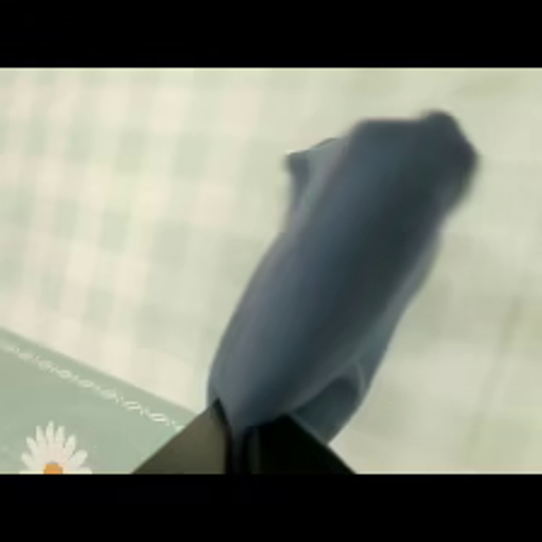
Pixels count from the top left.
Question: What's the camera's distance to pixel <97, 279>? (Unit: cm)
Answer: 57.3

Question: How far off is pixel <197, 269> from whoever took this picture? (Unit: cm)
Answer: 50.0

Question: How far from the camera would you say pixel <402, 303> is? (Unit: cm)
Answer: 39.2

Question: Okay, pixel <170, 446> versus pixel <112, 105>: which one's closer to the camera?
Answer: pixel <170, 446>

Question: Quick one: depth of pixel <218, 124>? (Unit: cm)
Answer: 48.4

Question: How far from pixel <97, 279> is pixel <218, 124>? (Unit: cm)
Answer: 20.4

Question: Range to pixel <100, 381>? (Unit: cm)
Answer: 56.9

